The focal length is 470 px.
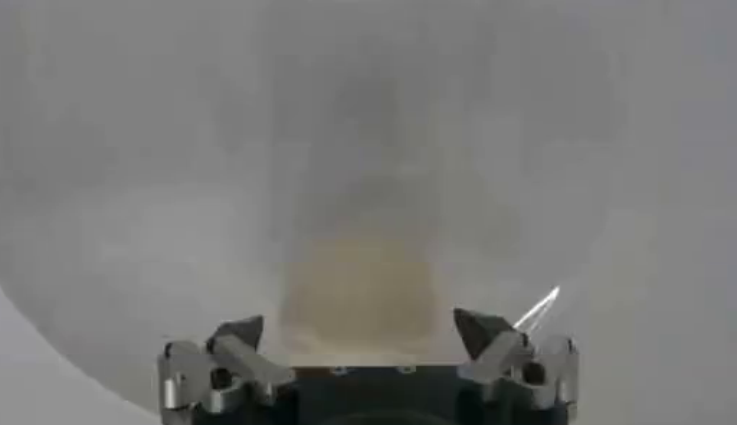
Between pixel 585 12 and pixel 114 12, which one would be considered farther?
pixel 585 12

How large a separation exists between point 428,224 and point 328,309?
0.07 m

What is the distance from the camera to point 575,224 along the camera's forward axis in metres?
0.27

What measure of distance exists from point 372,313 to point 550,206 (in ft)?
0.38

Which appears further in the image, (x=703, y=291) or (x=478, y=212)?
(x=703, y=291)

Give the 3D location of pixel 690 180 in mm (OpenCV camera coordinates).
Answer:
(190, -19, 288)

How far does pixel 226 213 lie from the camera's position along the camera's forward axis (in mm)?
225

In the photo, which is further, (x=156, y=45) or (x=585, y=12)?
(x=585, y=12)

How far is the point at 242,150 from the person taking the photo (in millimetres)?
222

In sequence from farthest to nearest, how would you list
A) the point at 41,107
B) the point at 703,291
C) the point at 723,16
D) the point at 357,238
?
the point at 703,291
the point at 723,16
the point at 357,238
the point at 41,107

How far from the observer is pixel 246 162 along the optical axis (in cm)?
22.3

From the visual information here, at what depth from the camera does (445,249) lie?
25.5 centimetres

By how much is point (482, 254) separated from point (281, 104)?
0.13 meters

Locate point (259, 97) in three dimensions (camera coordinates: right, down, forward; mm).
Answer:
(-52, -54, 219)

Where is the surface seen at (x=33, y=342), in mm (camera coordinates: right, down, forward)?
(-162, 63, 216)

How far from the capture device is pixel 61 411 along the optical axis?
0.22m

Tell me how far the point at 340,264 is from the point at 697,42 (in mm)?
234

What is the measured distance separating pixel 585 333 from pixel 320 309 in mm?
164

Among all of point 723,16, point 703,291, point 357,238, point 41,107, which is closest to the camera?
point 41,107

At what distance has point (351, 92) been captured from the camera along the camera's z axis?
0.752ft

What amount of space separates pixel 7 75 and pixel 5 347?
0.420ft

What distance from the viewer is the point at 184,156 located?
0.706 feet

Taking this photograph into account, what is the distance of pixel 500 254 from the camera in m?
0.26
